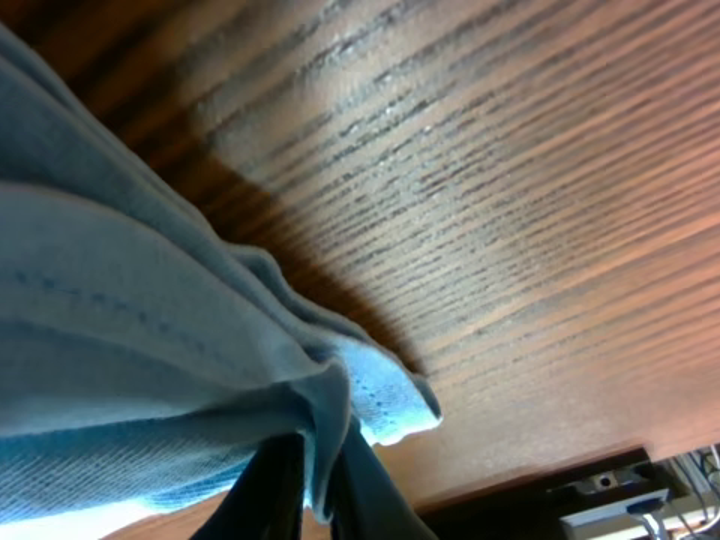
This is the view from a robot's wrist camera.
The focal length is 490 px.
The distance from the camera to the point at <443, 447> is 173 mm.
The estimated depth of the point at <549, 291> from the camera is 98 mm.
Seen from the camera, the point at <308, 359> lies at a depth of 78 mm.
In this image, the depth of the point at <294, 488> is roughly 73 mm.
The distance from the camera to the point at <404, 168> is 62 mm.
